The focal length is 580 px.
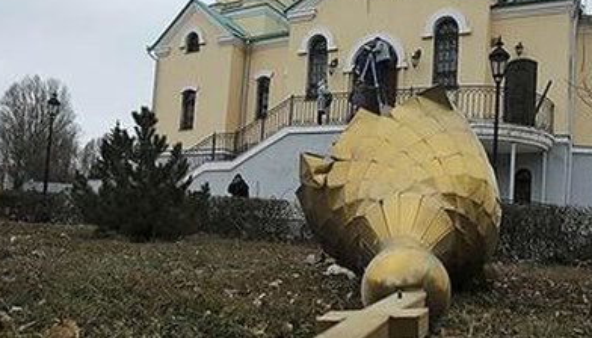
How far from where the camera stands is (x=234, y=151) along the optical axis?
83.1ft

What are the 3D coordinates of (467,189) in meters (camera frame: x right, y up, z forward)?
(1.21, -0.14, 3.97)

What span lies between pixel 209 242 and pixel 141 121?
254cm

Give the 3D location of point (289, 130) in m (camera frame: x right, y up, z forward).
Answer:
(-0.18, 1.25, 19.16)

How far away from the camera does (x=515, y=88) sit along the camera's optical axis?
19.8m

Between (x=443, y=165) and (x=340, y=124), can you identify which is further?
(x=340, y=124)

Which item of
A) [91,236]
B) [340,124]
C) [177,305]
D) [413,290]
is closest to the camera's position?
[413,290]

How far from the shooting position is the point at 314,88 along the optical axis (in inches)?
900

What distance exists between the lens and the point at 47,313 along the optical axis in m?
3.38

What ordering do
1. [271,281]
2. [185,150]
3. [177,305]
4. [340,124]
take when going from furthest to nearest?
1. [185,150]
2. [340,124]
3. [271,281]
4. [177,305]

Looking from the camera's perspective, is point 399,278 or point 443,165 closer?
point 399,278

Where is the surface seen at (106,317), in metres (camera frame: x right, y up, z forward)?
(-1.08, -0.86, 3.40)

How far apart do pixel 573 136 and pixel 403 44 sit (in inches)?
269

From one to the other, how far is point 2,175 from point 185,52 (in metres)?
39.9

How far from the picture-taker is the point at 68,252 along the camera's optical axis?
24.2ft

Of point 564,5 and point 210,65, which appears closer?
point 564,5

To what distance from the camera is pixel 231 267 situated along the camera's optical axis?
664 cm

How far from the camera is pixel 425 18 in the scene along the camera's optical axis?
20.6 m

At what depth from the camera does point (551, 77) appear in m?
19.1

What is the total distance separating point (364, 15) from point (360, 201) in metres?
19.1

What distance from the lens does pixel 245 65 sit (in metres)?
26.6

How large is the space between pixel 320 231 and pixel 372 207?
63cm

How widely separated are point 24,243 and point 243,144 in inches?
673
